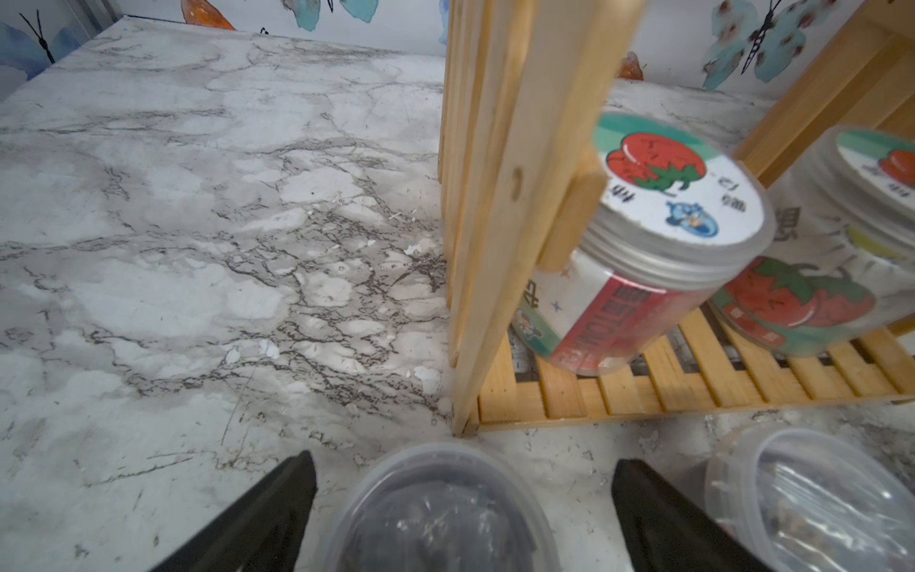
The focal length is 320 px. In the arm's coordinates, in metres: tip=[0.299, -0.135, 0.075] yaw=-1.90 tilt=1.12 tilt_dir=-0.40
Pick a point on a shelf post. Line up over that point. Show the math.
Shelf post: pixel (520, 198)
Spot straight below the gripper: (459, 477)
Offset right in the picture ≈ 0.000 m
Offset up in the picture ≈ 0.027 m
Picture right, in the arm's axes = (cos(yaw), sin(yaw)) = (cos(-1.90), sin(-1.90)) = (-0.323, -0.946)
Picture up, in the arm's axes = (-sin(yaw), cos(yaw)) = (0.946, -0.323)
Move = offset right × picture right + offset up × picture up = 0.000 × (-0.323, -0.946) + 0.027 × (0.946, -0.323) = (0.026, -0.009) m
Goal = tip + move = (0.299, -0.135) + (0.026, -0.009) = (0.325, -0.144) m
Distance to move = √(0.026² + (-0.009)²) = 0.028 m
Lined up before the move (within 0.02 m)? 0.028 ≥ 0.02, so no
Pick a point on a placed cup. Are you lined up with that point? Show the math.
Placed cup: pixel (436, 509)
Spot straight below the gripper: (459, 477)
Offset right in the picture ≈ -0.007 m
Offset up in the picture ≈ -0.009 m
Picture right, in the arm's axes = (cos(yaw), sin(yaw)) = (cos(-1.90), sin(-1.90)) = (-0.323, -0.946)
Picture up, in the arm's axes = (-sin(yaw), cos(yaw)) = (0.946, -0.323)
Move = offset right × picture right + offset up × picture up = -0.007 × (-0.323, -0.946) + (-0.009) × (0.946, -0.323) = (-0.006, 0.010) m
Goal = tip + move = (0.299, -0.135) + (-0.006, 0.010) = (0.293, -0.125) m
Distance to move = √((-0.006)² + 0.010²) = 0.012 m
Lined up (within 0.02 m)? 0.012 < 0.02, so yes
